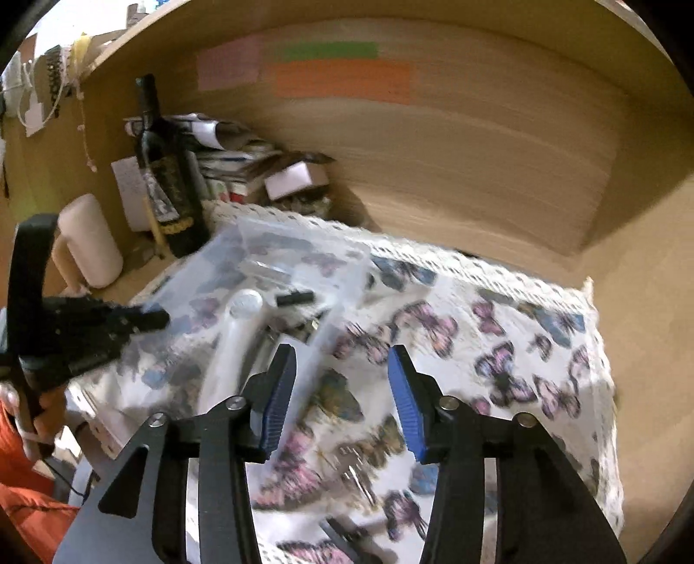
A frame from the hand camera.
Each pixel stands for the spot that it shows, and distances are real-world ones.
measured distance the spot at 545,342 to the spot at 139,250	656 mm
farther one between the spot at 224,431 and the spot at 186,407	the spot at 186,407
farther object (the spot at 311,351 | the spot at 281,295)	the spot at 281,295
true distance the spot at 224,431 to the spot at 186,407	191 mm
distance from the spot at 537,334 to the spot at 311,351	270 mm
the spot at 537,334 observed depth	261 mm
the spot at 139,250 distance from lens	397 mm
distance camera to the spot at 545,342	252 mm
